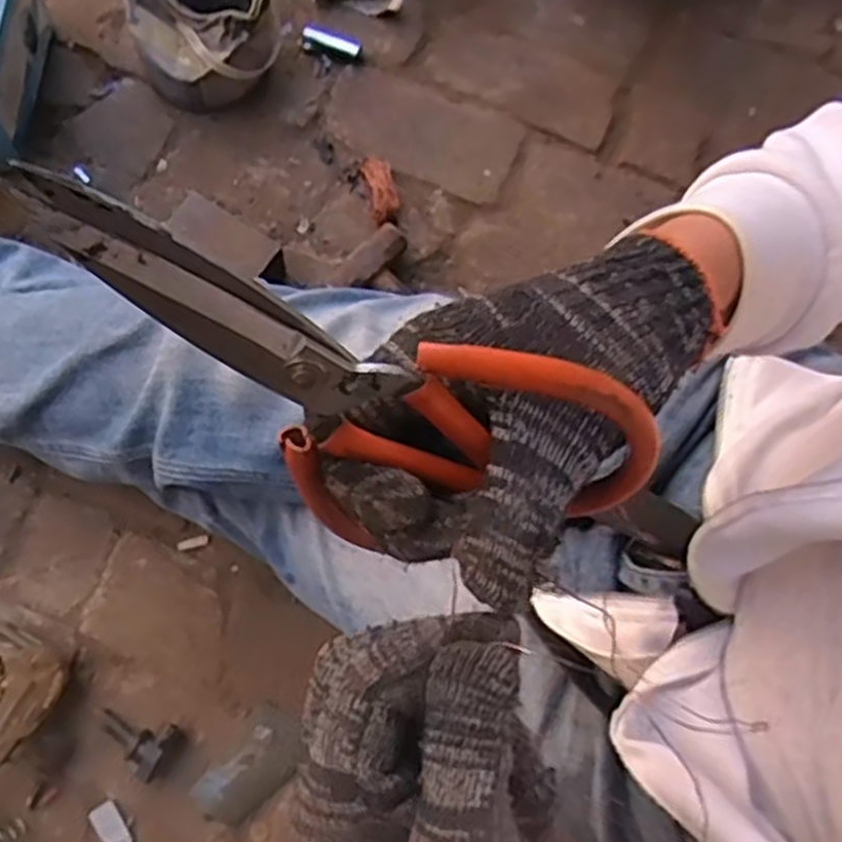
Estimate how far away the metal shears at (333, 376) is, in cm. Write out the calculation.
Edge pixels: (2, 186), (656, 430)
Real size across the view ≈ 19.2 cm
Apparent size = sqrt((656 - 2)^2 + (430 - 186)^2) = 698 px
Focal length ≈ 810 px
Distance from the camera = focal length * real size / apparent size = 810 * 19.2 / 698 = 22.3 cm
